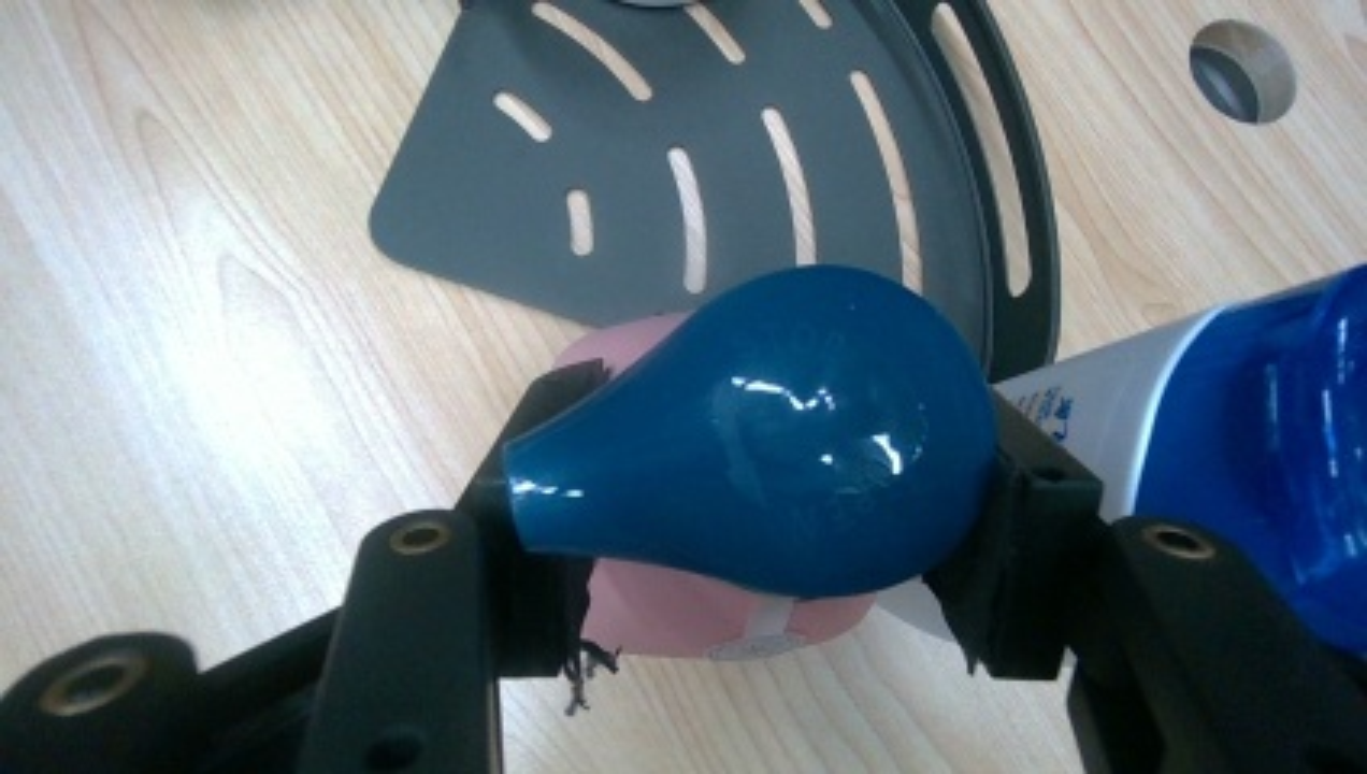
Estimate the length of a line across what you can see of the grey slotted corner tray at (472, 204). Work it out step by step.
True span ≈ 21.9 cm
Opposite edges: (385, 190), (1046, 190)
Span in the image = 1046 - 385 = 661 px
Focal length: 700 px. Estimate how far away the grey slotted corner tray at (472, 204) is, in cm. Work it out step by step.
Distance from the camera = focal length · true span / span in the image = 700 · 21.9 / 661 = 23.2 cm
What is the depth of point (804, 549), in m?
0.074
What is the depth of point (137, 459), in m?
0.212
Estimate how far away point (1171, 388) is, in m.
0.100
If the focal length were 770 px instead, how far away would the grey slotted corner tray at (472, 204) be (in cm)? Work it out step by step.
Distance from the camera = focal length · true span / span in the image = 770 · 21.9 / 661 = 25.5 cm
